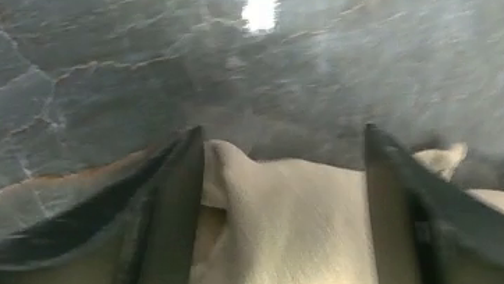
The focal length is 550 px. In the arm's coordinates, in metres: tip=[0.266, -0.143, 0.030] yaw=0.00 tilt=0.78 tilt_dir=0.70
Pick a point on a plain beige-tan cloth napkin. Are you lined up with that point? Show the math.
Plain beige-tan cloth napkin: pixel (283, 269)
Where the gripper would land if it went straight down: (242, 113)
Gap right in the image: about -0.007 m, ignoring height (the point only appears right of the landing spot because of the viewpoint)
Gap up in the image: about -0.035 m
Image right, in the arm's axes = (cos(yaw), sin(yaw)) = (cos(0.00), sin(0.00)) = (1.000, 0.000)
Image up, in the arm's axes = (-sin(yaw), cos(yaw)) = (0.000, 1.000)
Move = gap right * image right + gap up * image up = -0.007 * (1.000, 0.000) + (-0.035) * (0.000, 1.000) = (-0.007, -0.035) m
New position = tip + move = (0.266, -0.143) + (-0.007, -0.035) = (0.259, -0.178) m
Length of the move = sqrt((-0.007)^2 + (-0.035)^2) = 0.036 m
Lined up (within 0.02 m)? 0.036 >= 0.02, so no
